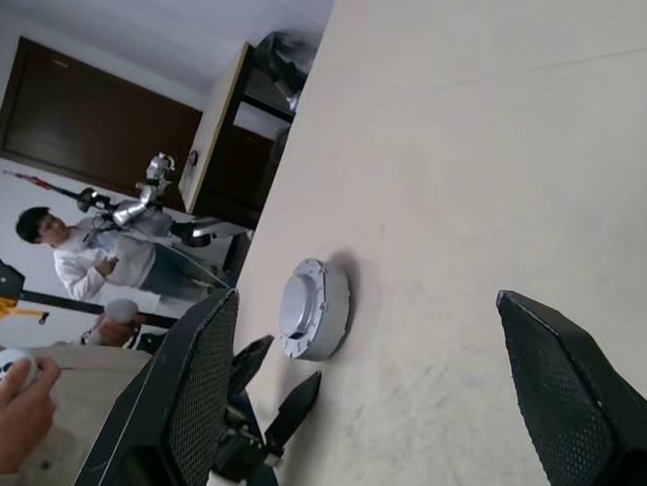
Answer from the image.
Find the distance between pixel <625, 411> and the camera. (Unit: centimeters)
About 6.3 centimeters.

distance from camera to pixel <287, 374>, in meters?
About 0.447 meters.

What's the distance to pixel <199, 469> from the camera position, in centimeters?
About 7.3 centimeters.

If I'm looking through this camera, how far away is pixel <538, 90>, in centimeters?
About 25.1 centimeters.

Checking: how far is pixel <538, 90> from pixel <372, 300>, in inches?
About 7.5 inches.

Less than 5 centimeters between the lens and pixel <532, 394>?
No.

